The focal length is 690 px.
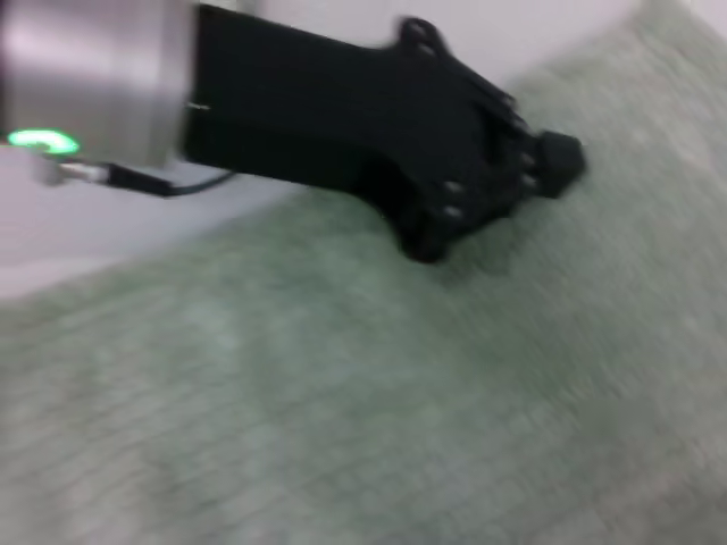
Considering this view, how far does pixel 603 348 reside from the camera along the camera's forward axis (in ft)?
0.783

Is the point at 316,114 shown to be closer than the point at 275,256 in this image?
Yes

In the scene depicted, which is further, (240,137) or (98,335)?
(98,335)

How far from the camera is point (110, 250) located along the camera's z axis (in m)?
0.266

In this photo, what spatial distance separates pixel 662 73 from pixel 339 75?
154 mm

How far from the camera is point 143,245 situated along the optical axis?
10.49 inches

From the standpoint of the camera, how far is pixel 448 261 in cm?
25.7

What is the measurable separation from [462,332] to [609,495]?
70mm

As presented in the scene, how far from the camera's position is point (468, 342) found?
0.794ft

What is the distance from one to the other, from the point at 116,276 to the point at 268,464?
0.095 metres

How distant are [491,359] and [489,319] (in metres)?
0.015

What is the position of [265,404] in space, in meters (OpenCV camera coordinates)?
(-0.036, 0.045, 0.235)

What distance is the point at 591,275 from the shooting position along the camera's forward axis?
0.251 m

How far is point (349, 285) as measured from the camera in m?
0.255

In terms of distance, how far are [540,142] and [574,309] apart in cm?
6.1

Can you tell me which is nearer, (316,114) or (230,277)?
(316,114)

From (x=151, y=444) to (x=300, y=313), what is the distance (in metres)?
0.066

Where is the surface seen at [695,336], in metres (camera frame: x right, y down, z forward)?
(0.112, 0.022, 0.239)

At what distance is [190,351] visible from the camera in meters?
0.246

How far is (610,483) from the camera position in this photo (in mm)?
219

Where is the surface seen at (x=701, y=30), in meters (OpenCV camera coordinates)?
(0.139, -0.103, 0.293)
